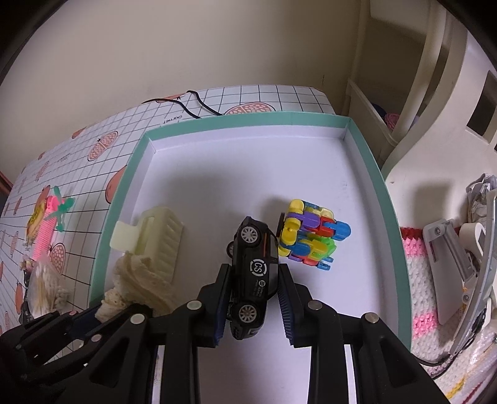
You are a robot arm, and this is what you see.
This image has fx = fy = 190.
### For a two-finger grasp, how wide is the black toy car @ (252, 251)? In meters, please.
0.024 m

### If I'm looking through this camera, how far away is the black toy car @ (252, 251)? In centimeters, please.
10.7 cm

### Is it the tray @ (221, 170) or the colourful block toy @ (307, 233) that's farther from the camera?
The tray

